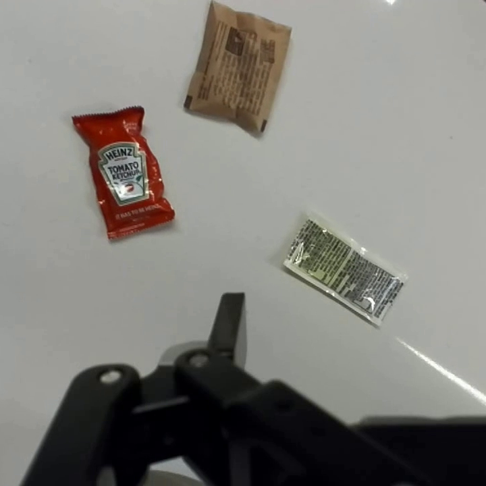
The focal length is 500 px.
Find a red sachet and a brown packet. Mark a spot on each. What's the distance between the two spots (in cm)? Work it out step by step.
Red sachet: pixel (124, 164), depth ≈ 27.6 cm
Brown packet: pixel (244, 49), depth ≈ 28.5 cm
Gap in the image plane ≈ 9.4 cm
Depth gap = 28.5 - 27.6 = 0.9 cm
Total distance = sqrt(gap in the image plane^2 + depth gap^2) = sqrt(9.4^2 + 0.9^2) = 9.4 cm
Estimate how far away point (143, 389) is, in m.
0.111
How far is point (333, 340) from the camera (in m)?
0.319
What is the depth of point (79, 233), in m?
0.283
